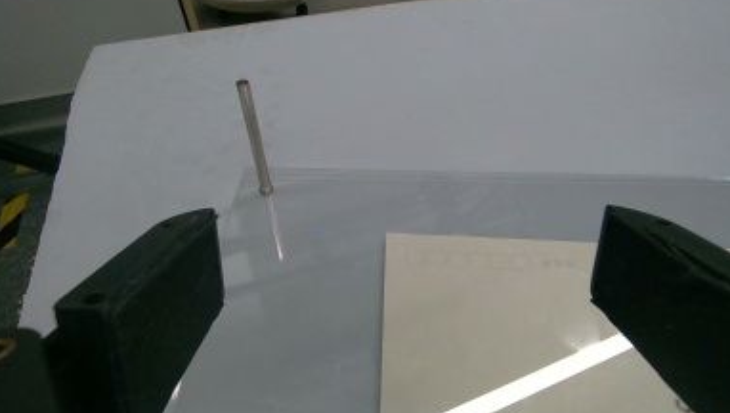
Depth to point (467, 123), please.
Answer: 284 mm.
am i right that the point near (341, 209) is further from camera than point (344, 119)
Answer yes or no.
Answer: No.
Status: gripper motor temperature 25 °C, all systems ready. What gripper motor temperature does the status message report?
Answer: 25 °C
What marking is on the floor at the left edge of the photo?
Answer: There are yellow and black stripes on the floor.
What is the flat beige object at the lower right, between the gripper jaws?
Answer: A paper envelope
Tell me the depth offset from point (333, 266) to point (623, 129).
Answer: 75 mm.
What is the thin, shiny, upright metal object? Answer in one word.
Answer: Rod
